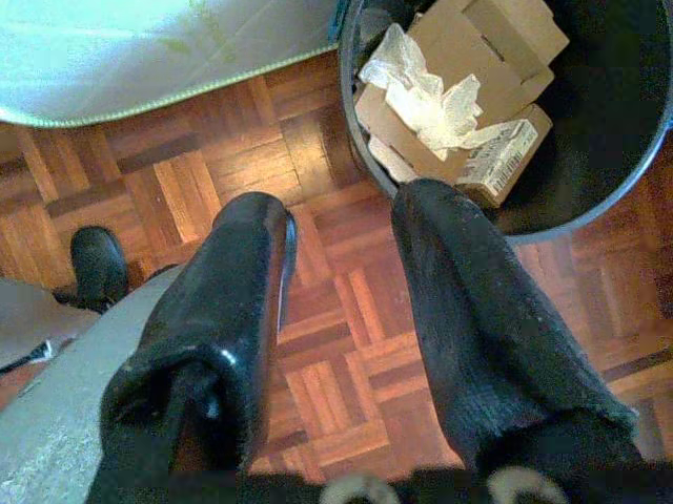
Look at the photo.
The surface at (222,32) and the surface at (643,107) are forty-four centimetres apart.
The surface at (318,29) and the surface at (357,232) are twenty-nine centimetres apart.
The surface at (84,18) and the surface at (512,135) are forty-four centimetres apart.
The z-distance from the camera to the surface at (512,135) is forty-eight centimetres.
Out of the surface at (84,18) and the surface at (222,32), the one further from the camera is the surface at (222,32).
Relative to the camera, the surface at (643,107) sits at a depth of thirty-eight centimetres.
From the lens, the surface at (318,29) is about fifty-eight centimetres away.
